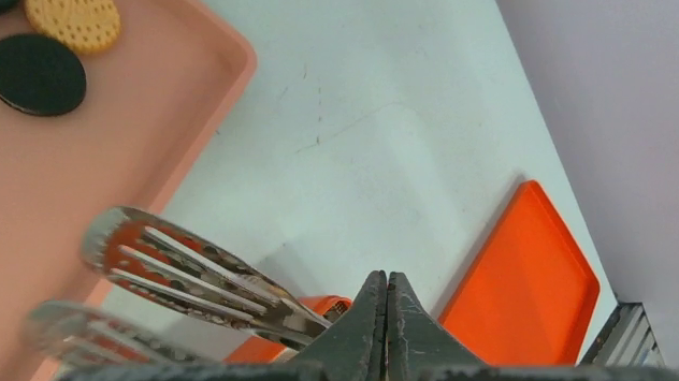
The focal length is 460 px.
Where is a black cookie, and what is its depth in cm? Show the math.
Location: (33, 70)
Edges: (35, 33), (35, 115)
Span in the image = 115 - 33 = 82 px
True span ≈ 4.7 cm
Depth = focal length × true span / span in the image = 460 × 4.7 / 82 = 26.4 cm
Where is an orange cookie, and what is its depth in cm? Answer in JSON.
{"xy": [72, 13], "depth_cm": 27.0}
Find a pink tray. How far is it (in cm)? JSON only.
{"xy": [30, 172], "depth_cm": 25.7}
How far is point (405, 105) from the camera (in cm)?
47.2
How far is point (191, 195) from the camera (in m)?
0.324
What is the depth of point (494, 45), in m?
0.594
